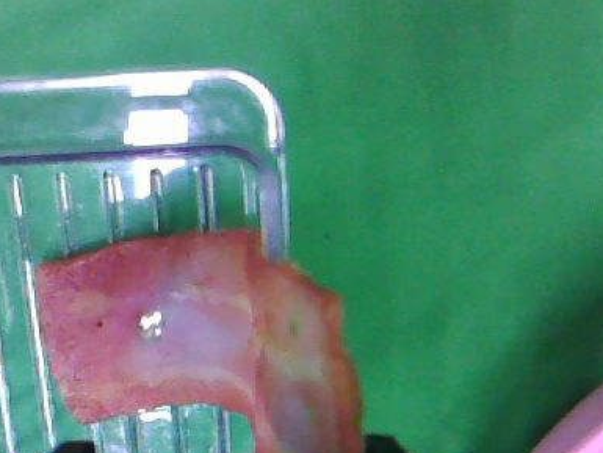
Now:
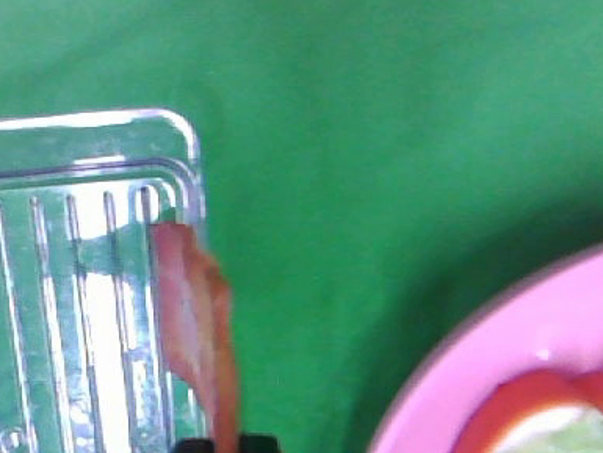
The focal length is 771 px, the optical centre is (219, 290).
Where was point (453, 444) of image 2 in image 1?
out of view
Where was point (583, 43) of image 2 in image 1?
out of view
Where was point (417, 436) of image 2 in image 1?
out of view
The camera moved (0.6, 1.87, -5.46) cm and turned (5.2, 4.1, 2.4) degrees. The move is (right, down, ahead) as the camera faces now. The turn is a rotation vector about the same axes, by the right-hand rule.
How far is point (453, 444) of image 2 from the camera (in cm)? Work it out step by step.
In image 1: out of view, so can't triangulate
Estimated depth ≈ 24.2 cm
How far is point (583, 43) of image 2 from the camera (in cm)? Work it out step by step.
In image 1: out of view, so can't triangulate
Estimated depth ≈ 22.2 cm
